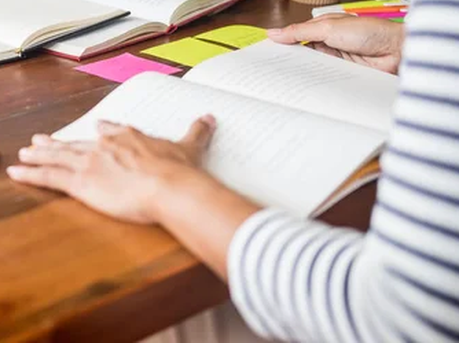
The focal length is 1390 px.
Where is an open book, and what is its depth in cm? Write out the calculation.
Position in the image: (265, 121)
Opposite edges: (54, 135), (386, 132)
Span in pixels = √((386 - 54)² + (135 - 132)²) = 332 px
Physical span ≈ 27.7 cm
Depth = focal length · physical span / span in pixels = 1390 · 27.7 / 332 = 116.0 cm
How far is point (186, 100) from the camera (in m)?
1.175
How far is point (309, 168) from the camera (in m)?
1.069
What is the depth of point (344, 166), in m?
1.068
